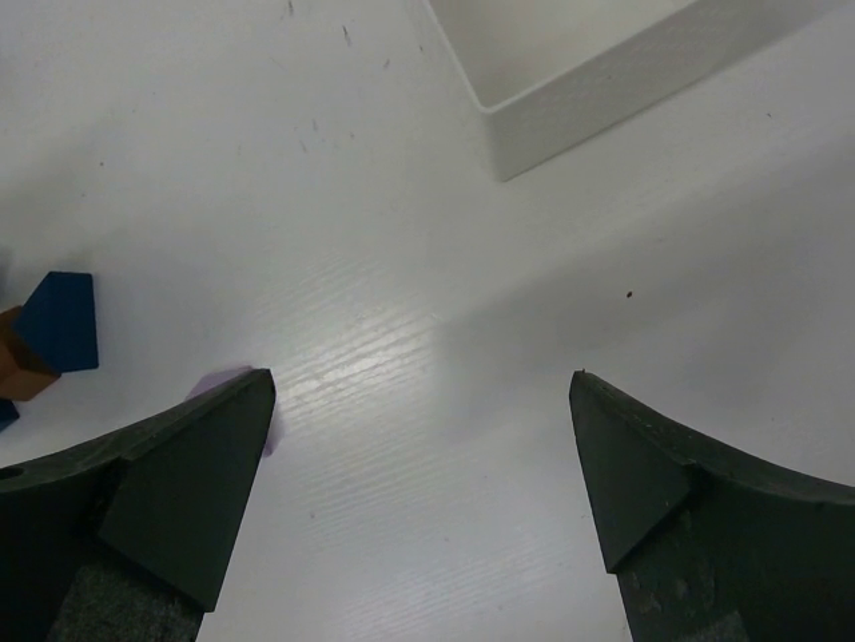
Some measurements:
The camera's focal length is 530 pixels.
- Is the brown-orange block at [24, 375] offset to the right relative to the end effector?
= no
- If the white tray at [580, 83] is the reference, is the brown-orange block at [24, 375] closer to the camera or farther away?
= farther
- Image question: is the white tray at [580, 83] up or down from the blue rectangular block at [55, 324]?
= up
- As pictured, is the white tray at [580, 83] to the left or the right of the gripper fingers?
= right
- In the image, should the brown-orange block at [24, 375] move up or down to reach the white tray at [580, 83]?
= up
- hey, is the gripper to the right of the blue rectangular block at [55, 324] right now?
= yes
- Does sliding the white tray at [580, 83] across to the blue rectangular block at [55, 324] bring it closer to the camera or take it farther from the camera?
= farther
